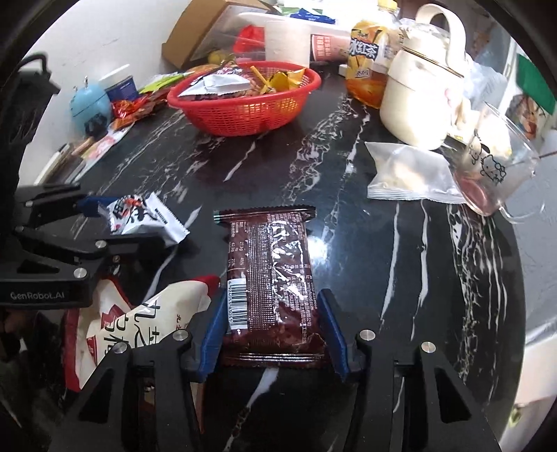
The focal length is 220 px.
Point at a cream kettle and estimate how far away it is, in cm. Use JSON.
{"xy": [422, 99], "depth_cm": 14.9}
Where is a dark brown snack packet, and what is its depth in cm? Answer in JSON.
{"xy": [269, 280], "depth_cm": 10.7}
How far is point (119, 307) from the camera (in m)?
0.090
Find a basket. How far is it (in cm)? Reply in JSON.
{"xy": [238, 116], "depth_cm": 17.2}
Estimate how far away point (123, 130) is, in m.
0.256
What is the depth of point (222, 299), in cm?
10.0
